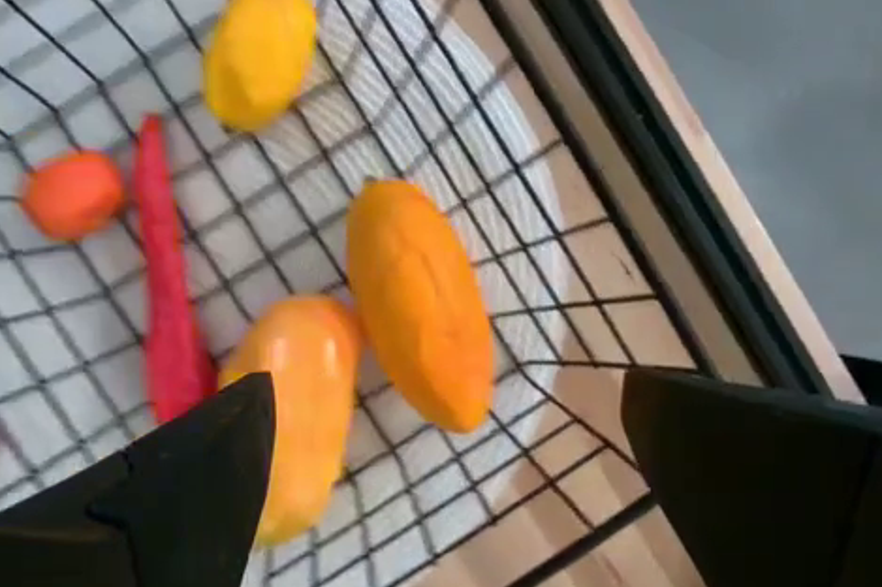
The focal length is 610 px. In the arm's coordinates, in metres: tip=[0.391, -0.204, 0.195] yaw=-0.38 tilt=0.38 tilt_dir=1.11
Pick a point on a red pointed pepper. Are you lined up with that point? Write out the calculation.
Red pointed pepper: at (181, 373)
Where the gripper would land: (405, 345)
Error right in the image ≈ -0.102 m
Error up in the image ≈ -0.016 m
Image right, in the arm's axes = (cos(yaw), sin(yaw)) = (cos(-0.38), sin(-0.38)) = (0.929, -0.371)
Image up, in the arm's axes = (-sin(yaw), cos(yaw)) = (0.371, 0.929)
Move = error right × image right + error up × image up = -0.102 × (0.929, -0.371) + (-0.016) × (0.371, 0.929) = (-0.101, 0.023) m
Target = tip + move = (0.391, -0.204) + (-0.101, 0.023) = (0.290, -0.181) m
Length of the move = √((-0.101)² + 0.023²) = 0.104 m
Lined up (within 0.02 m)? 0.104 ≥ 0.02, so no
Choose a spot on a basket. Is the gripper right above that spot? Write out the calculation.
Basket: at (407, 113)
Where the gripper would land: (405, 345)
Error right in the image ≈ 0.004 m
Error up in the image ≈ 0.115 m
Image right, in the arm's axes = (cos(yaw), sin(yaw)) = (cos(-0.38), sin(-0.38)) = (0.929, -0.371)
Image up, in the arm's axes = (-sin(yaw), cos(yaw)) = (0.371, 0.929)
Move = error right × image right + error up × image up = 0.004 × (0.929, -0.371) + 0.115 × (0.371, 0.929) = (0.046, 0.105) m
Target = tip + move = (0.391, -0.204) + (0.046, 0.105) = (0.437, -0.099) m
Length of the move = √(0.046² + 0.105²) = 0.115 m
Lined up (within 0.02 m)? 0.115 ≥ 0.02, so no
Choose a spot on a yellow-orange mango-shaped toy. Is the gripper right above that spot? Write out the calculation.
Yellow-orange mango-shaped toy: at (414, 286)
Where the gripper would land: (405, 345)
Error right in the image ≈ 0.003 m
Error up in the image ≈ 0.024 m
Image right, in the arm's axes = (cos(yaw), sin(yaw)) = (cos(-0.38), sin(-0.38)) = (0.929, -0.371)
Image up, in the arm's axes = (-sin(yaw), cos(yaw)) = (0.371, 0.929)
Move = error right × image right + error up × image up = 0.003 × (0.929, -0.371) + 0.024 × (0.371, 0.929) = (0.012, 0.021) m
Target = tip + move = (0.391, -0.204) + (0.012, 0.021) = (0.403, -0.183) m
Length of the move = √(0.012² + 0.021²) = 0.024 m
Lined up (within 0.02 m)? 0.024 ≥ 0.02, so no
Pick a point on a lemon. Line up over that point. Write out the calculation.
Lemon: at (264, 38)
Where the gripper would land: (405, 345)
Error right in the image ≈ -0.060 m
Error up in the image ≈ 0.130 m
Image right, in the arm's axes = (cos(yaw), sin(yaw)) = (cos(-0.38), sin(-0.38)) = (0.929, -0.371)
Image up, in the arm's axes = (-sin(yaw), cos(yaw)) = (0.371, 0.929)
Move = error right × image right + error up × image up = -0.060 × (0.929, -0.371) + 0.130 × (0.371, 0.929) = (-0.008, 0.143) m
Target = tip + move = (0.391, -0.204) + (-0.008, 0.143) = (0.383, -0.061) m
Length of the move = √((-0.008)² + 0.143²) = 0.143 m
Lined up already (within 0.02 m)? 0.143 ≥ 0.02, so no
